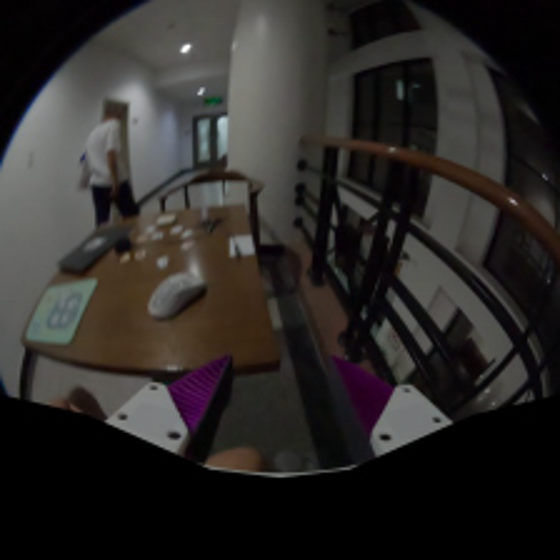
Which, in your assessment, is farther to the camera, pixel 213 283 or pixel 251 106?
pixel 251 106

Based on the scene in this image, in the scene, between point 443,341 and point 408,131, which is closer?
point 443,341

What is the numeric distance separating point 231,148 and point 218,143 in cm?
511.8

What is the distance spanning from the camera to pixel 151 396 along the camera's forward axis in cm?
7.7

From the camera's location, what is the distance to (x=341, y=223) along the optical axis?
0.999 metres

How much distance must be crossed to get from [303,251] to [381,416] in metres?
1.721

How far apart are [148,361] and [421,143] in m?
4.619

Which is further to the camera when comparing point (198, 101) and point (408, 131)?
point (198, 101)

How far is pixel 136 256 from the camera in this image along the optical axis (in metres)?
0.505

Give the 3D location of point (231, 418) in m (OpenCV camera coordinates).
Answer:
(-0.235, 0.668, 0.873)

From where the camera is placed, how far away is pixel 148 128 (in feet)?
9.743

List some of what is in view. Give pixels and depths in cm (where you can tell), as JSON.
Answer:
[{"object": "keyboard", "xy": [88, 251]}, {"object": "pale mouse", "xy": [173, 293], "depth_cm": 35.6}, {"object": "brown wooden desk", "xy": [188, 321], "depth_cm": 34.3}]

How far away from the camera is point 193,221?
2.291 feet

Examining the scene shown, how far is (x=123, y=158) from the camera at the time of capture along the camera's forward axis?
249.4 centimetres

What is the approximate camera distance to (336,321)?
49.12 inches

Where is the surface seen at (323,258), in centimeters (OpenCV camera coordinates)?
(27.2, -12.9, 135.3)

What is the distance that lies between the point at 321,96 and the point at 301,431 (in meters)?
2.194

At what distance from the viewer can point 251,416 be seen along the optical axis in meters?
0.894
